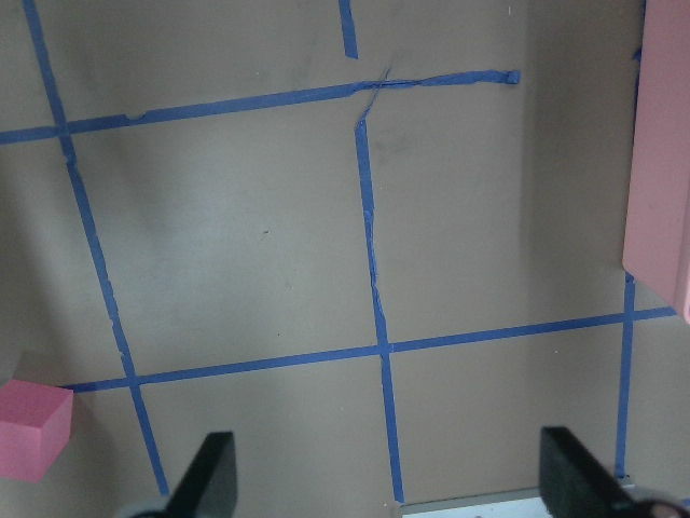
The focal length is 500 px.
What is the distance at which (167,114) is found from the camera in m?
0.41

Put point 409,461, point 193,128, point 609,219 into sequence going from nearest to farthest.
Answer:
point 193,128 → point 609,219 → point 409,461

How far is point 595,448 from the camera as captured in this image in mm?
519

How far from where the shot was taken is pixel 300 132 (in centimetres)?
41.7

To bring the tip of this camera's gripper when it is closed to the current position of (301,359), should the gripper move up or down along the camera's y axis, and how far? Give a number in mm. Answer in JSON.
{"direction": "down", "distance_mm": 37}

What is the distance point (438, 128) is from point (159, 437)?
399mm

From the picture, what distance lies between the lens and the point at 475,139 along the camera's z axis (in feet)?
1.39

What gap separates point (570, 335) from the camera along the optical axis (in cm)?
48.0

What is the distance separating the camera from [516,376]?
491 millimetres

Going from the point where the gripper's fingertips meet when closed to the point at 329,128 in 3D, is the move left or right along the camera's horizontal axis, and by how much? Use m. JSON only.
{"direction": "left", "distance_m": 0.026}

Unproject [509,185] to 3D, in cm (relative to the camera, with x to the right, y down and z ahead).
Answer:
(14.2, -6.6, 43.5)

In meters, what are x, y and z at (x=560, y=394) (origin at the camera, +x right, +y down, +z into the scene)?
(0.213, 0.133, 0.498)

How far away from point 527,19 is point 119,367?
47.1 centimetres

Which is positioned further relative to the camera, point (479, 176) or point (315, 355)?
point (315, 355)

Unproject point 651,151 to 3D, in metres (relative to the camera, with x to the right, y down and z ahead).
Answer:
(0.244, -0.088, 0.399)

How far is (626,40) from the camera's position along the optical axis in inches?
15.88

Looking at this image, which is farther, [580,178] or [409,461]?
[409,461]

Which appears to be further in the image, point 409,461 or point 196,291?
point 409,461

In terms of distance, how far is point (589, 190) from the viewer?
0.44 m

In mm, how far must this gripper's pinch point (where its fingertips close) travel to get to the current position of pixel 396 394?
343

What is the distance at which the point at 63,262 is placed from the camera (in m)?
0.44

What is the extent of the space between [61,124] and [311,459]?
386 mm

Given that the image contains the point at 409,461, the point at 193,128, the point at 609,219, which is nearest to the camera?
the point at 193,128

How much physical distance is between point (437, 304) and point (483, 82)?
19.7 centimetres

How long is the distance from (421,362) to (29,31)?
1.421 ft

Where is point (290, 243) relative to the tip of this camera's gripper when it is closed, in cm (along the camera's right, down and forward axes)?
(-6.2, -7.3, 28.5)

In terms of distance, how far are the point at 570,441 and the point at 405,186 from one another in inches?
12.64
